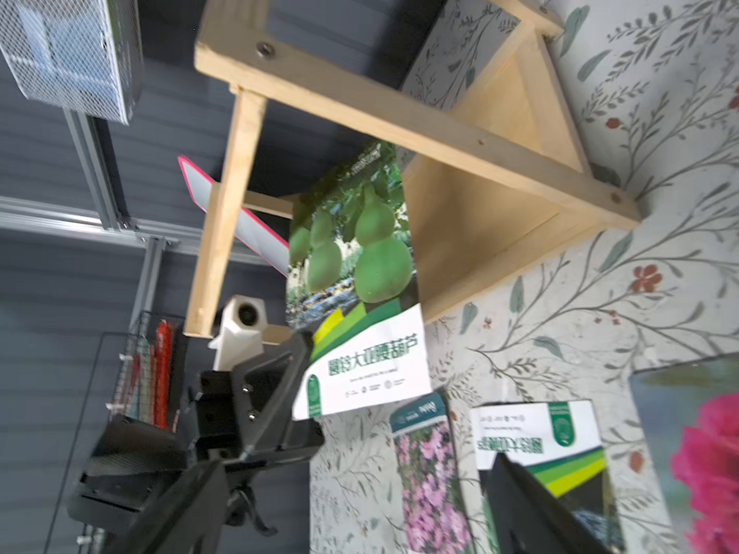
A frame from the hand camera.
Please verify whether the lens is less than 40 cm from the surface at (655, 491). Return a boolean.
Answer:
True
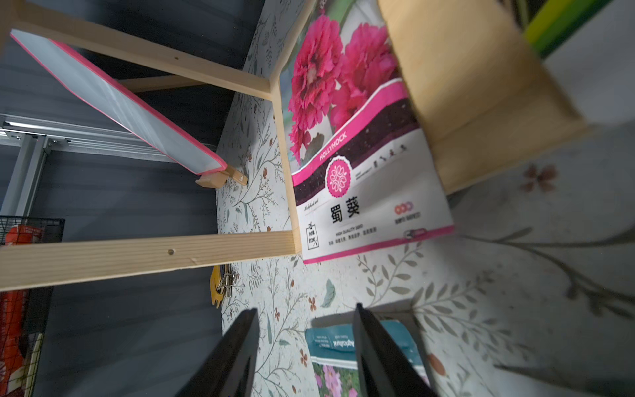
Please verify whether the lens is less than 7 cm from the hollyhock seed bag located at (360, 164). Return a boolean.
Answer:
False
